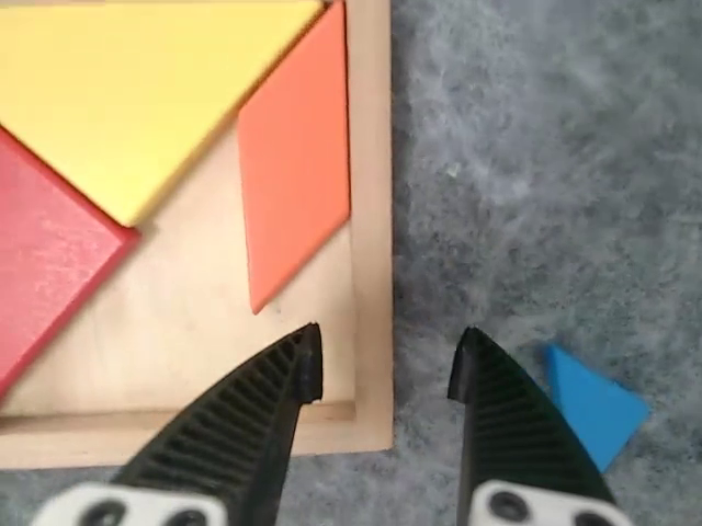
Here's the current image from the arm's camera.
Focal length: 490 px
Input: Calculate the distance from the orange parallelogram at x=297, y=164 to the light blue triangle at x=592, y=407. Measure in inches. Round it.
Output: 4 inches
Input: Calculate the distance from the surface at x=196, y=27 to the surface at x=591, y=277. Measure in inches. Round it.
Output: 5 inches
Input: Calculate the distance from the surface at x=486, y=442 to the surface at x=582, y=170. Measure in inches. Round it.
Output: 3 inches
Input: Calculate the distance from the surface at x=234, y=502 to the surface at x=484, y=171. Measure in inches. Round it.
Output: 4 inches
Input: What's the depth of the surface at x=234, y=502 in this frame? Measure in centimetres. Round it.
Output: 7 centimetres
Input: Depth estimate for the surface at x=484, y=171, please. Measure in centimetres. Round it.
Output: 13 centimetres
